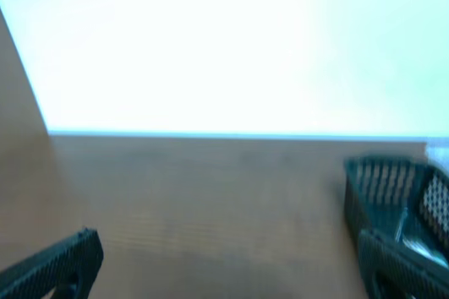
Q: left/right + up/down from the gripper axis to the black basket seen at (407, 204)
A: right 27.4 cm; down 18.5 cm
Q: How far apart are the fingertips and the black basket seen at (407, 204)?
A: 42.0 cm
